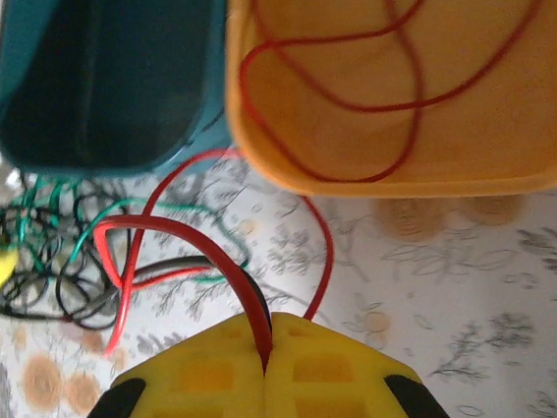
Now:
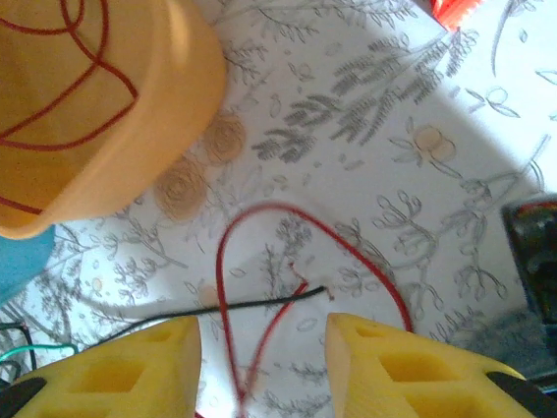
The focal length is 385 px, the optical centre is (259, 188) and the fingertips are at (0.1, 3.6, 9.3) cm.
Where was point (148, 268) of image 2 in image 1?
[321, 253]
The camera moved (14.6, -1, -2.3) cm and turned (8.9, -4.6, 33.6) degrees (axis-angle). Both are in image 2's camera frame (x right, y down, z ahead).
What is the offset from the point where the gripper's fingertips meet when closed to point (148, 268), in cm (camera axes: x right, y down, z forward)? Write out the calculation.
In image 1: (321, 253)
Lens distortion: small
Without the rotation = (321, 253) rotated by (-8.9, 4.6, -33.6) degrees = (399, 258)
Shift in x = 399 - 148 = 251 px
Pixels from centre = 399 - 259 = 140 px
Depth = (focal length * move right - pixels from centre * move ahead) / shift = (385 * 14.6 - 140 * (-2.3)) / 251 = (5621 - (-322)) / 251 = 5943 / 251 = 23.7 cm
Right of the camera = (x - centre x) * depth / focal length = (148 - 259) * 23.7 / 385 = -6.8 cm
Down from the camera = (y - centre y) * depth / focal length = (268 - 188) * 23.7 / 385 = 4.9 cm
From the fingertips = (right, down, depth) - fingertips = (-6.8, 4.9, 23.7) - (0.1, 3.6, 9.3) = (-6.9, 1.3, 14.4) cm
Between the fingers? no
